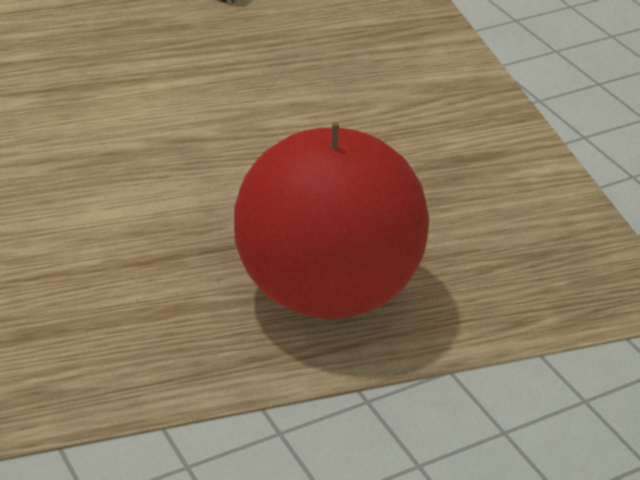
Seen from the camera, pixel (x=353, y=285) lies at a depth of 50.5 centimeters.
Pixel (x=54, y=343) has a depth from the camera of 52.5 centimeters.
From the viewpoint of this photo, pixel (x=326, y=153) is 50.9 centimeters away.
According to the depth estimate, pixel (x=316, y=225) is 49.7 centimeters from the camera.
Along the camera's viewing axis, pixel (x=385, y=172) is 50.9 centimeters out.
